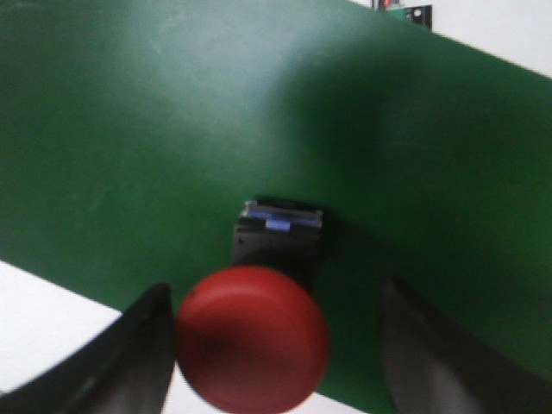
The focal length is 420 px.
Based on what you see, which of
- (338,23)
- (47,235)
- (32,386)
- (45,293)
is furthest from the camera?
(45,293)

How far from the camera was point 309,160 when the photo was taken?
16.4 centimetres

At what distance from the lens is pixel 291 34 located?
154 millimetres

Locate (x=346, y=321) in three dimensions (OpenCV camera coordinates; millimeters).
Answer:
(30, 52, 177)

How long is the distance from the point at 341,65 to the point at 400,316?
0.095 meters

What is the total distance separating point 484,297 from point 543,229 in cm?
3.4

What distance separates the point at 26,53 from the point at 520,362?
232 millimetres

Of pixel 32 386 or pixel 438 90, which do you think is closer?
pixel 32 386

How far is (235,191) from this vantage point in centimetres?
17.1

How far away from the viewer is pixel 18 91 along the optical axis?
0.173 metres

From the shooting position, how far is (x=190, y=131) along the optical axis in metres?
0.168

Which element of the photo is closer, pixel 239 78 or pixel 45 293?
pixel 239 78

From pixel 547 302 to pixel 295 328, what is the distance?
0.391ft

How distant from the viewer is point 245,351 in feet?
0.347

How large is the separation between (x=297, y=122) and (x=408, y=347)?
0.094 m

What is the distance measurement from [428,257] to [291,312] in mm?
86

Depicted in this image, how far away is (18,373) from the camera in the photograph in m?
0.295

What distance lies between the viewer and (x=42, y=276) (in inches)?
7.57

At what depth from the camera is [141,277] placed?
0.609ft

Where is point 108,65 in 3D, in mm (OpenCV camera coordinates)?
(-64, -51, 166)

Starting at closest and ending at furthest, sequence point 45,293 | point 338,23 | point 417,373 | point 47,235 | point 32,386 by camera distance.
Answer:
1. point 32,386
2. point 417,373
3. point 338,23
4. point 47,235
5. point 45,293

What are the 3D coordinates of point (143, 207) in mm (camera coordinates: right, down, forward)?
(-54, 4, 178)

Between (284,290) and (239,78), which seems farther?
(239,78)
